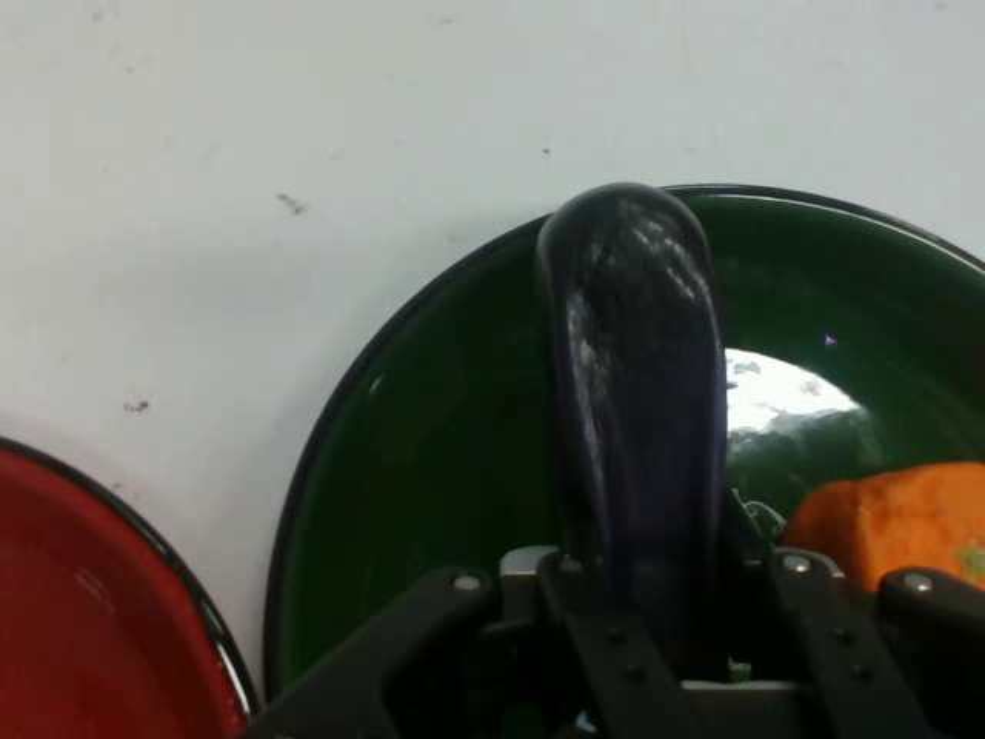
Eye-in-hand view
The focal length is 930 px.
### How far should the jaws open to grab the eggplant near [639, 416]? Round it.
around 3 cm

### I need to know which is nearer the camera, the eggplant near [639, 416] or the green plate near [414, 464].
the eggplant

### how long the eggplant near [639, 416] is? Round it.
around 8 cm

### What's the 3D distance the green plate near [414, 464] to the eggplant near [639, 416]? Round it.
around 11 cm

